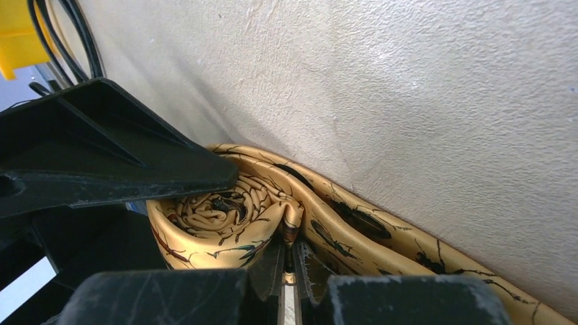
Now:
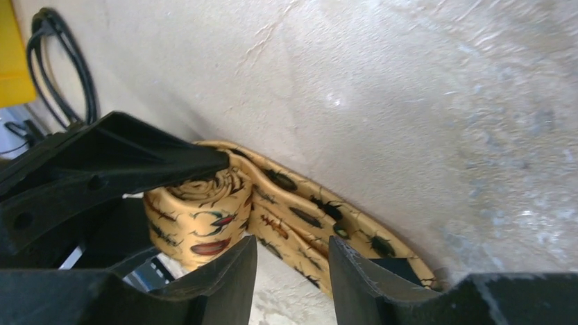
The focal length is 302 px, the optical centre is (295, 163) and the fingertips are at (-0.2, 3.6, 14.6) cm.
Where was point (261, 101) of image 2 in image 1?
[283, 74]
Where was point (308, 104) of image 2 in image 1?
[359, 83]
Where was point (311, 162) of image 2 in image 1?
[357, 174]
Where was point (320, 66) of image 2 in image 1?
[386, 14]
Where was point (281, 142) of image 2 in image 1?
[311, 137]
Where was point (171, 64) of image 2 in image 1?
[166, 15]
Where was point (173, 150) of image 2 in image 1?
[159, 146]
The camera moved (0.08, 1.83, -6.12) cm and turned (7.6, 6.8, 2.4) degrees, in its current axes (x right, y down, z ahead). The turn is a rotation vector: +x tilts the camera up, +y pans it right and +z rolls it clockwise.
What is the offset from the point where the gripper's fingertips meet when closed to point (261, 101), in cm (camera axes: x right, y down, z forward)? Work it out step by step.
Same point in image 1: (283, 74)
Lens distortion: small
Without the rotation = (283, 74) rotated by (-7.6, -6.8, -2.4) degrees = (245, 117)
Disparity in x = 245 - 261 = -16 px
Pixels from centre = 245 - 295 = -50 px
Depth = (focal length × move right - pixels from centre × move ahead) / disparity = (302 × 0.08 - (-50) × (-6.12)) / (-16) = (24.16 - 306) / (-16) = -281.84 / (-16) = 17.6 cm
Right of the camera = (x - centre x) × depth / focal length = (261 - 295) × 17.6 / 302 = -2.0 cm
Down from the camera = (y - centre y) × depth / focal length = (101 - 163) × 17.6 / 302 = -3.6 cm
From the fingertips = (right, down, depth) - fingertips = (-2.0, -3.6, 17.6) - (-0.2, 3.6, 14.6) = (-1.8, -7.2, 3.0) cm
Is that point where the fingertips would close? no
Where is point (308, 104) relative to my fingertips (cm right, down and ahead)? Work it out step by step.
Same point in image 1: (359, 83)
Lens distortion: small
Without the rotation = (359, 83) rotated by (-7.6, -6.8, -2.4) degrees = (319, 124)
Disparity in y = 124 - 104 = 20 px
Pixels from centre = 124 - 163 = -39 px
Depth = (focal length × move down - pixels from centre × move ahead) / disparity = (302 × 1.83 - (-39) × (-6.12)) / 20 = (552.66 - 238.68) / 20 = 313.98 / 20 = 15.7 cm
Right of the camera = (x - centre x) × depth / focal length = (308 - 295) × 15.7 / 302 = 0.7 cm
Down from the camera = (y - centre y) × depth / focal length = (104 - 163) × 15.7 / 302 = -3.1 cm
From the fingertips = (right, down, depth) - fingertips = (0.7, -3.1, 15.7) - (-0.2, 3.6, 14.6) = (0.9, -6.7, 1.1) cm
Is that point where the fingertips would close? no
